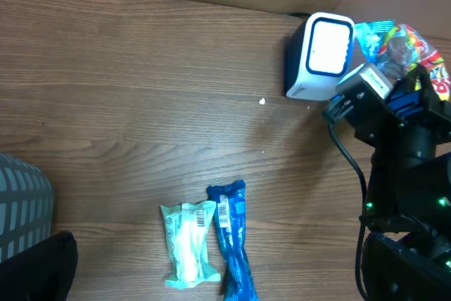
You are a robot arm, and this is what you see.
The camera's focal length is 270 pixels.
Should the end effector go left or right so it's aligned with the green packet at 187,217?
left
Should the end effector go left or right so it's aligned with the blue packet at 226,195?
right
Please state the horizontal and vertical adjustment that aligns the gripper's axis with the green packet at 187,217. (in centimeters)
left 4.2 cm, then down 18.9 cm
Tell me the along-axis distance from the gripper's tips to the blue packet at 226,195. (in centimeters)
28.0 cm
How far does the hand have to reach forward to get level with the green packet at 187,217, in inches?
9.6 in
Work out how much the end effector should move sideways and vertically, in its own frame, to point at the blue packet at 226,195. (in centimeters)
right 1.7 cm, then down 17.5 cm
